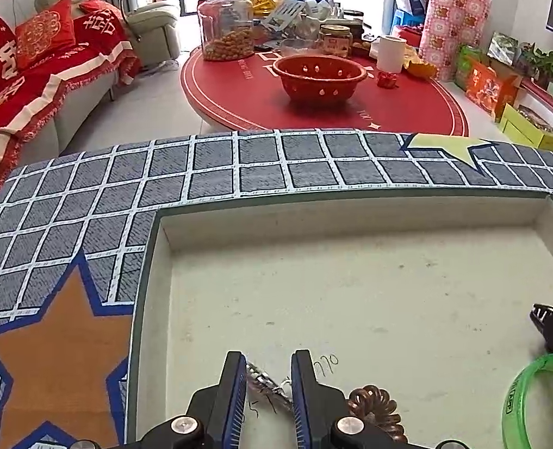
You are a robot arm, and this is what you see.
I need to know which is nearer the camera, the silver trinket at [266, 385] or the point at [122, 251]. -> the silver trinket at [266, 385]
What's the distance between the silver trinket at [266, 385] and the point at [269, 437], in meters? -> 0.024 m
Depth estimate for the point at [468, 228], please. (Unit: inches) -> 8.3 in
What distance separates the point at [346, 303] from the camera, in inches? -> 6.7 in
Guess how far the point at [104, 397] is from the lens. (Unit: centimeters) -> 13.4 cm
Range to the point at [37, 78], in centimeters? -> 101.2 cm
